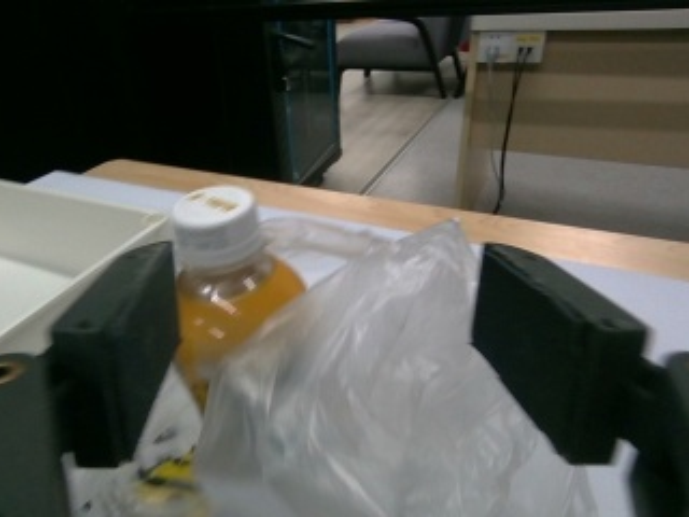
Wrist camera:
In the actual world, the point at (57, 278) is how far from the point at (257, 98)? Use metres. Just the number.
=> 1.24
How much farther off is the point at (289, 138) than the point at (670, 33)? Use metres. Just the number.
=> 0.53
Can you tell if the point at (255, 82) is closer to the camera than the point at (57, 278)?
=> no
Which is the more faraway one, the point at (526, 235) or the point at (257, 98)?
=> point at (257, 98)
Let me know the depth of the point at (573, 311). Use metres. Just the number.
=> 0.08
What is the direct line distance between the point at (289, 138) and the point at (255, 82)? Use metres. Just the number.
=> 0.28
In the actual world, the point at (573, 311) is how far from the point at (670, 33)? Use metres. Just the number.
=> 1.47
